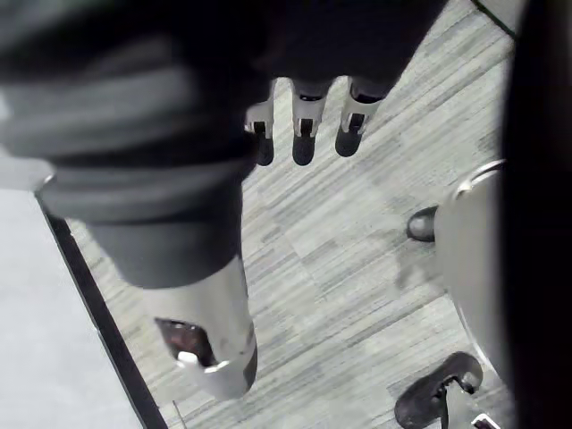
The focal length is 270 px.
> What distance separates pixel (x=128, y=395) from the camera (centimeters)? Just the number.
66.3
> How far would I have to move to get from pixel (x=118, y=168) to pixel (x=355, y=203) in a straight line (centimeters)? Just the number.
57.7
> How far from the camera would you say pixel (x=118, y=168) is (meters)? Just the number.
0.045
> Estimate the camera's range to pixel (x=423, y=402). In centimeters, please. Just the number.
48.7
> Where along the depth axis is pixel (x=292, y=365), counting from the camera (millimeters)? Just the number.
599
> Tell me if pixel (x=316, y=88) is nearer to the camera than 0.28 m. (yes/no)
Yes.
